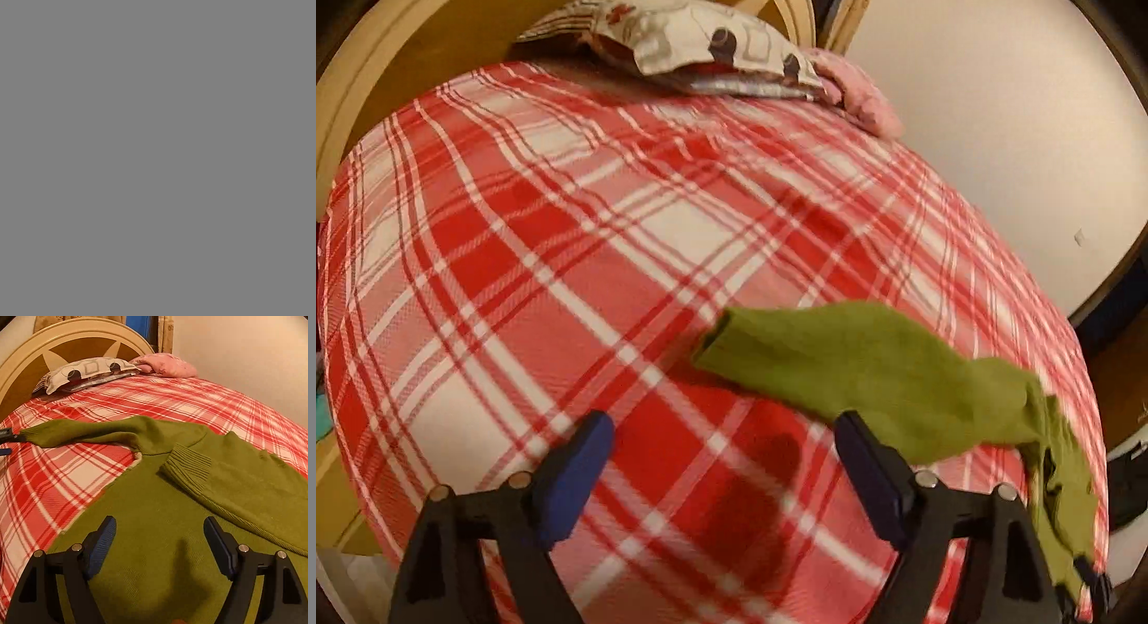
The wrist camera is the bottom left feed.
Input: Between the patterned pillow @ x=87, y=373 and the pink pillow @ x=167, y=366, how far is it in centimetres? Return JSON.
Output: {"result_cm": 58.4}
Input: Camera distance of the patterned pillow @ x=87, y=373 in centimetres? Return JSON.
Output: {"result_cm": 54.8}
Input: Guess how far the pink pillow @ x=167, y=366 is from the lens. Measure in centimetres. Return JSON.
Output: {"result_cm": 85.1}
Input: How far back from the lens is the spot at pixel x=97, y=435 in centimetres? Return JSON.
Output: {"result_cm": 25.5}
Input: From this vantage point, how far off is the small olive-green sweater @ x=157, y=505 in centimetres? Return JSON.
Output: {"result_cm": 16.2}
